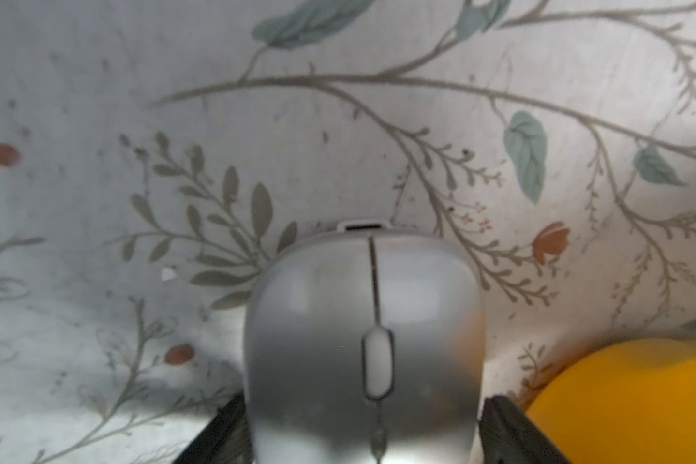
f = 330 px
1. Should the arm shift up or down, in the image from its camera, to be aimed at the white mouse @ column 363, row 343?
up
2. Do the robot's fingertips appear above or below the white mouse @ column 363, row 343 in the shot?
below
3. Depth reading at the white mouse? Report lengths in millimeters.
75
